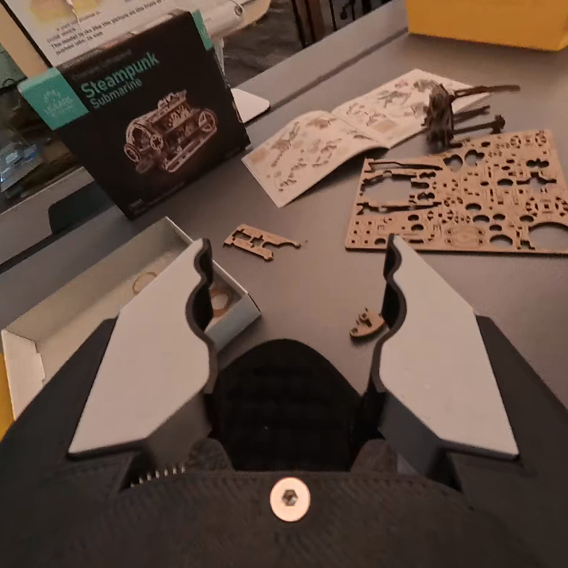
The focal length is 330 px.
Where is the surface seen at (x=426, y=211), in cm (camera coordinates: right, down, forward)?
(13.6, -7.0, 30.2)

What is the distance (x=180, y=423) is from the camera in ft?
0.228

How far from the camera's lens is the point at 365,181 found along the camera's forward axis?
354mm

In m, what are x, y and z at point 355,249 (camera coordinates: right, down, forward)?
(0.069, -0.034, 0.305)

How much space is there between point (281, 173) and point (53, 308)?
0.286 m

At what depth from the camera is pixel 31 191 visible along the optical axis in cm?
246.0

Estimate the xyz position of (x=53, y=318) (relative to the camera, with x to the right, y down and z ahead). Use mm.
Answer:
(-230, 32, 355)

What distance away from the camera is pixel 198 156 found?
44.8cm

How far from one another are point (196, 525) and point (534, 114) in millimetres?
466

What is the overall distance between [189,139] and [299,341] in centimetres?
31.8

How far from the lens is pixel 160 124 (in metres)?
0.398

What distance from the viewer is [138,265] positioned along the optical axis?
1.238ft

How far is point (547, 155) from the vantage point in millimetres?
296

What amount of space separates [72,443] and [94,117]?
395 mm

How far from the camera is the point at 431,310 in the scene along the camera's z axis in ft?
0.295

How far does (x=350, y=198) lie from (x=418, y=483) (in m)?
0.326

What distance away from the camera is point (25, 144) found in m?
2.887
